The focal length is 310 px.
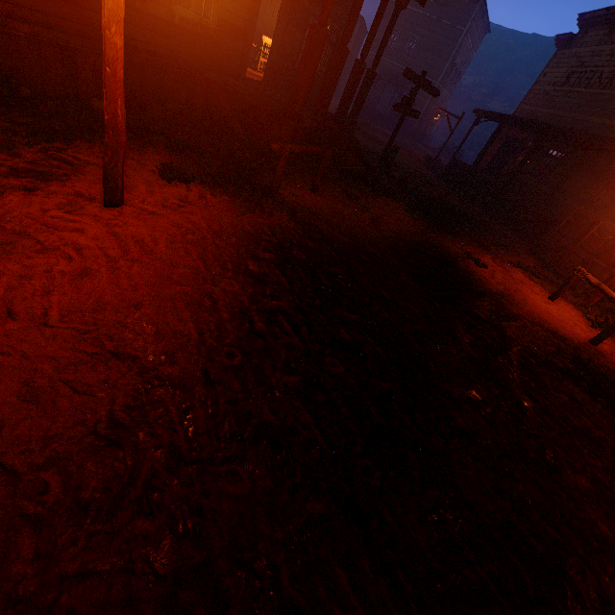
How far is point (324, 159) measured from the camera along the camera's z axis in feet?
21.0

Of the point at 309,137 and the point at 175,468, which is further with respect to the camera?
the point at 309,137

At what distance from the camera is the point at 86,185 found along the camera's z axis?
3691 millimetres

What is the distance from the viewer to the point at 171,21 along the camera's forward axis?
6.15 metres

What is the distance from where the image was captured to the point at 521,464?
9.62 feet

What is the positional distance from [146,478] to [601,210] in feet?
56.7

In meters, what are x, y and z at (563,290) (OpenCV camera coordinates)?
(5.97, -0.39, 7.17)

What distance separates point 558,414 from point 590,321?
509cm

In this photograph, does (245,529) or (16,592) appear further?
(245,529)

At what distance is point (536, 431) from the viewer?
11.2 ft

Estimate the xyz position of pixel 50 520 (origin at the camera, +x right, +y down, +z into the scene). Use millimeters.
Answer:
(-1239, 1026, 1482)

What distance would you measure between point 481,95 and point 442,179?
4685 cm

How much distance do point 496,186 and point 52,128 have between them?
16973 millimetres

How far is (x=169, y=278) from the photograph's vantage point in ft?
10.1

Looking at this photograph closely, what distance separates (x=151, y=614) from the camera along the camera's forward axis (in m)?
1.38

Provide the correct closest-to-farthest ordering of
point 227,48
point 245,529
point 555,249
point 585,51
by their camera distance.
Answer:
point 245,529 < point 227,48 < point 555,249 < point 585,51

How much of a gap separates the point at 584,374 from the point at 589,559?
3.56m

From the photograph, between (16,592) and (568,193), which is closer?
(16,592)

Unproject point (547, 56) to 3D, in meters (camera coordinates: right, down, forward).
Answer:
(42.93, -45.00, 55.06)

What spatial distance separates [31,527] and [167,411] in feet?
2.60

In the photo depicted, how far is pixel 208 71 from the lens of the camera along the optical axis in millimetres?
7551

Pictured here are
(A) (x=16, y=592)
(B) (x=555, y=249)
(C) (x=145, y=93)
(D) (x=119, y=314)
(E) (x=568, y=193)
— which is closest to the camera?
(A) (x=16, y=592)

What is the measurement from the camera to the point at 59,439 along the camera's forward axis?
1.73 m
